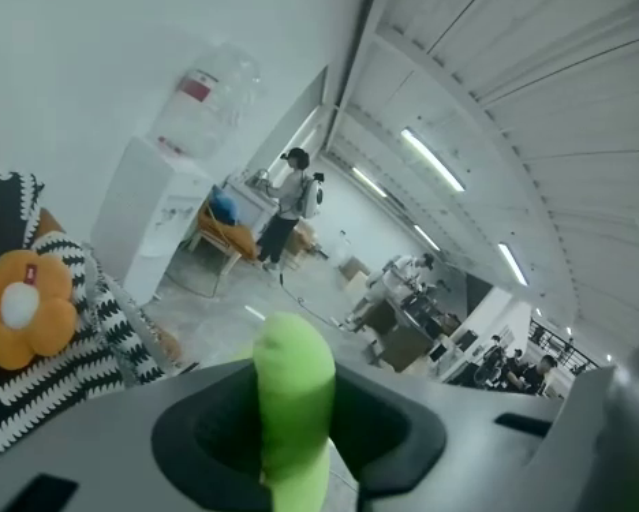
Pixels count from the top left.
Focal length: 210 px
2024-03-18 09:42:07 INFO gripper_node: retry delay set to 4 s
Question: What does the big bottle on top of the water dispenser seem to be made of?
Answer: Clear plastic

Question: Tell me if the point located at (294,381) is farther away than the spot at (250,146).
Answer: No.

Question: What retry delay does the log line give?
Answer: 4 s

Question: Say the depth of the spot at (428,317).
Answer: 17.5 ft.

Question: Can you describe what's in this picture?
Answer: A tilted wide-angle view shows a gripper holding a bright green object, with a water dispenser, a patterned cover with an orange flower shape, a person standing near a chair, and cluttered desks in a large white room.

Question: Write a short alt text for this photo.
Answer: A gripper holds a soft-looking green object in a white workshop with people in the background.

